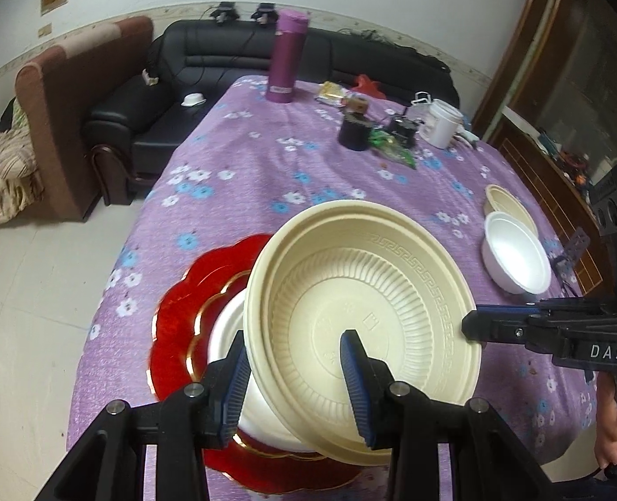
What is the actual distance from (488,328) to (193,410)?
0.522 feet

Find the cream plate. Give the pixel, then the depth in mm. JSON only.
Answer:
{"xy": [366, 317], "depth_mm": 169}

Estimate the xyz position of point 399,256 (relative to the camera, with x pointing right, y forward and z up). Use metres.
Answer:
(0.062, 0.178, -0.003)

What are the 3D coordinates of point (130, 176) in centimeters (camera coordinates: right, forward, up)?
(-85.1, 106.9, 37.3)

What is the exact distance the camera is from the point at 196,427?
61 mm

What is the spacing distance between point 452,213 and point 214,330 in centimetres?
41.8

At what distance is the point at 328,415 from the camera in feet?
0.402

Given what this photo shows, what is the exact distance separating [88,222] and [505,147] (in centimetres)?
236.9

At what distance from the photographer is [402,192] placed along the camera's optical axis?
0.412 m

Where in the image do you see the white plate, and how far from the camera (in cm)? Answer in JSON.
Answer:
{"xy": [228, 322], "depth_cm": 17.6}

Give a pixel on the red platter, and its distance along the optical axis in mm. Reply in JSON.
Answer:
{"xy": [184, 314], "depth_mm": 182}

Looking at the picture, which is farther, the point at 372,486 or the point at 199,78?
the point at 199,78

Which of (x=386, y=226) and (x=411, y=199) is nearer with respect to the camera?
(x=386, y=226)

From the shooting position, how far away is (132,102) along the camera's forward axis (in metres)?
0.922

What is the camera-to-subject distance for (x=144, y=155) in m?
0.985

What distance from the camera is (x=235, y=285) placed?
0.707 feet

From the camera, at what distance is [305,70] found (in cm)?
123.9

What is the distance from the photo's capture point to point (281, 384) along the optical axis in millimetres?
99

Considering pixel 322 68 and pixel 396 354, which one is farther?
pixel 322 68

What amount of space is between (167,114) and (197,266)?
1.300 meters
